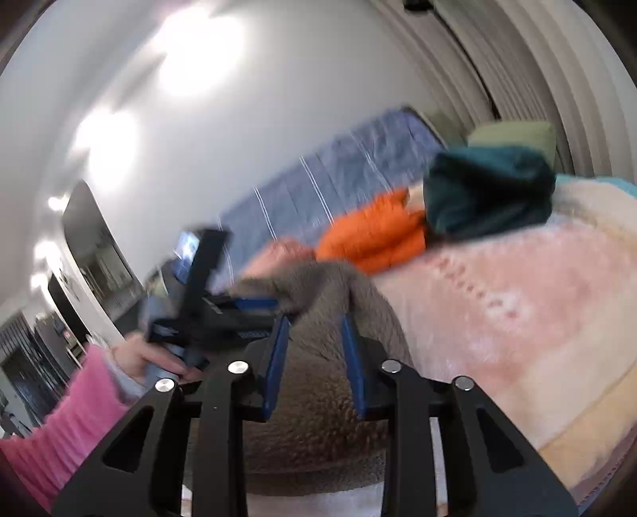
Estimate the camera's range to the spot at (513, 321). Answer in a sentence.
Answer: In this image, the depth of the spot at (513, 321) is roughly 6.6 inches.
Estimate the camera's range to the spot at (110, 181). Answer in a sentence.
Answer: In this image, the depth of the spot at (110, 181) is roughly 59.7 inches.
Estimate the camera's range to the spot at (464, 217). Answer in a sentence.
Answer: In this image, the depth of the spot at (464, 217) is roughly 12.6 inches.
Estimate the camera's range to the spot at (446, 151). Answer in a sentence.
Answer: In this image, the depth of the spot at (446, 151) is roughly 11.8 inches.
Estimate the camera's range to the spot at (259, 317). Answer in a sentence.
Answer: In this image, the depth of the spot at (259, 317) is roughly 9.2 inches.
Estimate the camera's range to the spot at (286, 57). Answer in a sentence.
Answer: In this image, the depth of the spot at (286, 57) is roughly 45.6 inches.
